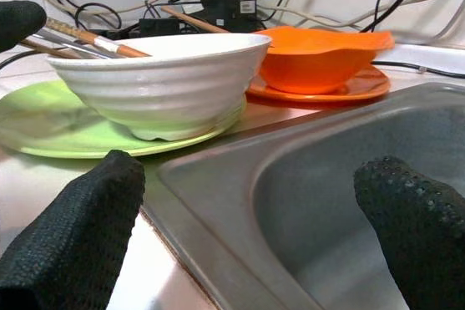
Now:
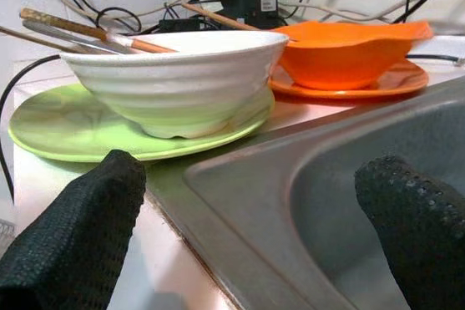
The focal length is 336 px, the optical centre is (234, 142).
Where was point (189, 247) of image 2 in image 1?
[161, 235]
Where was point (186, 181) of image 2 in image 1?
[160, 177]
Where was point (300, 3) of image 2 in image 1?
[277, 7]
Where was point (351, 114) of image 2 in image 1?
[316, 117]
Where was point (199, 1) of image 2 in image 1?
[180, 1]
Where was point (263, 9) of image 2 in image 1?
[242, 11]
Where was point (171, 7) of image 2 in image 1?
[152, 6]
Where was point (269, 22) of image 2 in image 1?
[248, 25]
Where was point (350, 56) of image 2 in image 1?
[317, 63]
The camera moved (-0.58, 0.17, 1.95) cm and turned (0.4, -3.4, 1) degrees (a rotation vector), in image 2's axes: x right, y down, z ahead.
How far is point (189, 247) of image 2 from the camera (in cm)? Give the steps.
Match in image 1: (161, 235)
Lens distortion: small
Without the rotation = (161, 235) rotated by (-0.4, 3.4, -1) degrees = (183, 238)
Shift in y = 238 − 247 = -9 px, too small to triangulate
Estimated depth ≈ 13.9 cm
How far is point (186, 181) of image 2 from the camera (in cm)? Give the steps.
Match in image 1: (160, 177)
Lens distortion: small
Without the rotation = (160, 177) rotated by (-0.4, 3.4, -1) degrees = (181, 180)
Shift in x = 181 − 186 = -5 px, too small to triangulate
Estimated depth ≈ 19.0 cm
